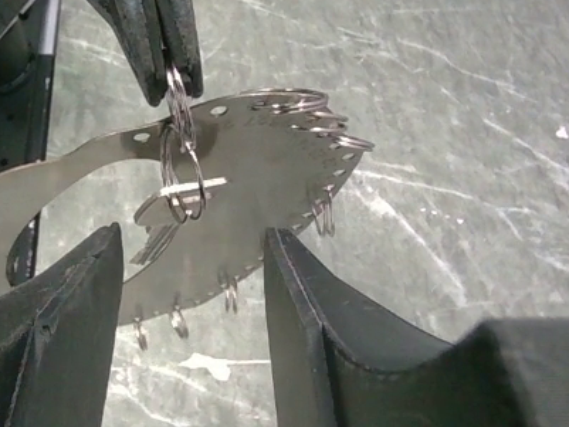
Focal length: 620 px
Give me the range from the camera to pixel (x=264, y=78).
523 mm
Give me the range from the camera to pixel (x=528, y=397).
34 mm
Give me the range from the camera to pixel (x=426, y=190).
506 mm
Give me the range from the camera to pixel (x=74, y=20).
514 mm
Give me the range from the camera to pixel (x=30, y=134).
457 mm
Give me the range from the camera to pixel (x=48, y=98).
479 mm
